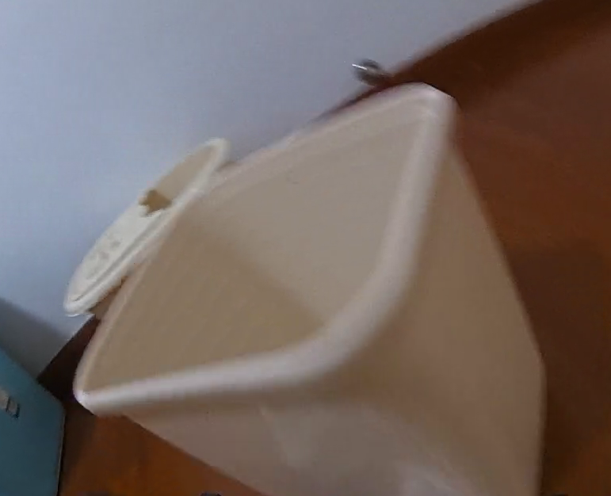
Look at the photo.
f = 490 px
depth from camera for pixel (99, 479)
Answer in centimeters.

65 cm

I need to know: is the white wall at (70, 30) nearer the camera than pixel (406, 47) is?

yes

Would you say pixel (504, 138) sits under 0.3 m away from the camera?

no

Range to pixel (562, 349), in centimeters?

36 cm

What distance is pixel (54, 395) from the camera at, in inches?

39 in

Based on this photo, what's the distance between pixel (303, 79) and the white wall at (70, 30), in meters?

0.45 m

